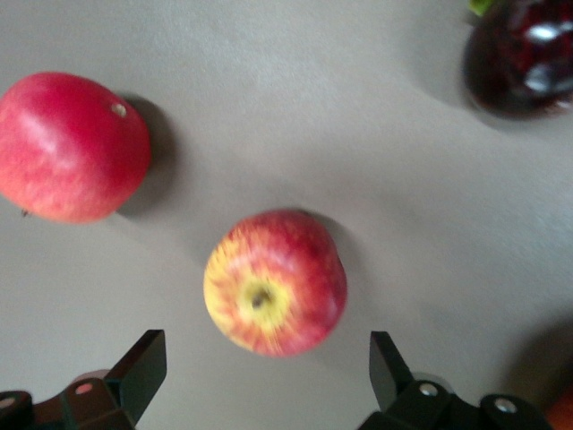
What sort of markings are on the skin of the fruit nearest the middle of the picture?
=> It has red streaks and blotches over a yellow base.
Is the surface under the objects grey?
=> Yes, the surface is grey.
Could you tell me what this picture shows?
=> A robot gripper's black jaws reach over a plain grey surface with an apple, another round red fruit, a glossy dark purple object and part of something orange-red at the edge.
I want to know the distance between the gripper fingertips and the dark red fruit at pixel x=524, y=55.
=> Something like 165 millimeters.
